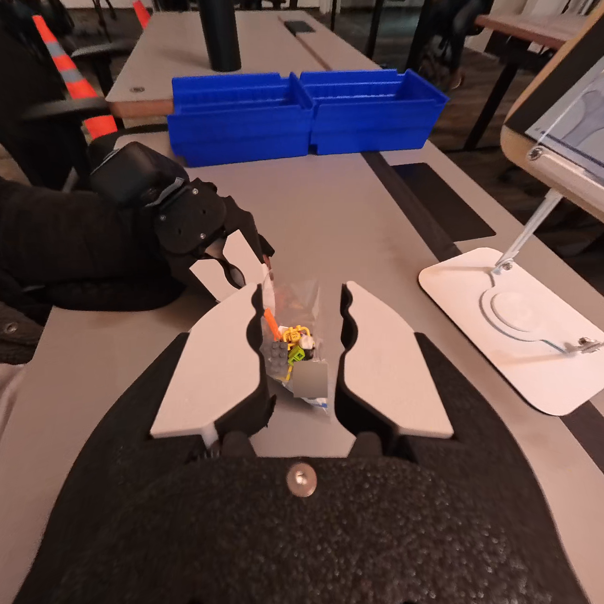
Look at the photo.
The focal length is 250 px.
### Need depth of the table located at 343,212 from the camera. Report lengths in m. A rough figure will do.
0.47 m or so.

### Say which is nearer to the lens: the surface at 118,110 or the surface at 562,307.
It looks like the surface at 562,307 is nearer.

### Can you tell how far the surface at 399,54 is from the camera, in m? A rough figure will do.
Depth: 3.70 m.

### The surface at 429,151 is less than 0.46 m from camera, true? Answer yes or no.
No.

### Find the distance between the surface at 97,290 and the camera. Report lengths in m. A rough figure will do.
0.33 m, roughly.

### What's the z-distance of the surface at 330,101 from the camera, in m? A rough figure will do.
Around 0.66 m.

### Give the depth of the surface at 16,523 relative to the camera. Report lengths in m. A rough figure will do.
0.21 m.

